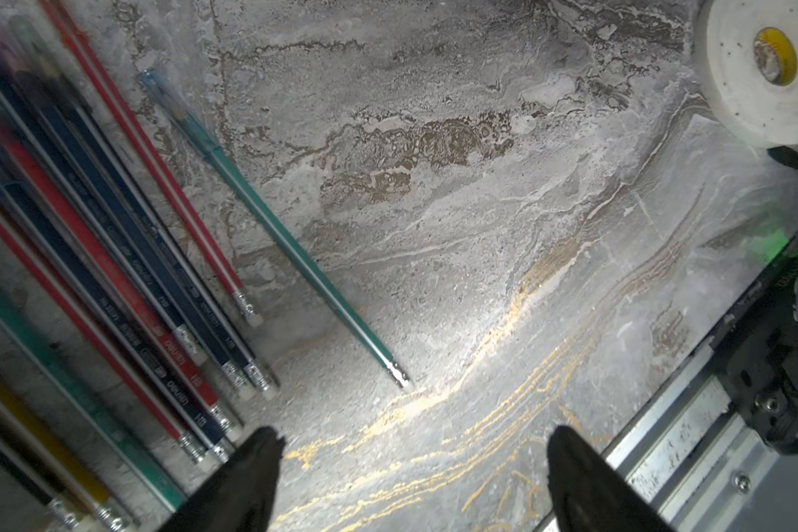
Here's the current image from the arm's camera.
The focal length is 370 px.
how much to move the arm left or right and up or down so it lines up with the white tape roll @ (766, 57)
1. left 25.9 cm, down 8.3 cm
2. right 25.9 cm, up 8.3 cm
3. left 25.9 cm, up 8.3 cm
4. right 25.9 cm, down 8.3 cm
2
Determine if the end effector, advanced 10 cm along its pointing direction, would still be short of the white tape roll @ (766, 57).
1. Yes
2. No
1
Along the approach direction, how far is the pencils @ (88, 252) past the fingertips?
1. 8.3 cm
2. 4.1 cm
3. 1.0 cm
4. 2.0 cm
1
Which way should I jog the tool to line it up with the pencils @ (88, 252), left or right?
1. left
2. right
1
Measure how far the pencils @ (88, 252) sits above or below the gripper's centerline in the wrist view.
Up 1.1 cm.
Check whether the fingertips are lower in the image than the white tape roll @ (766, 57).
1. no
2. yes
2
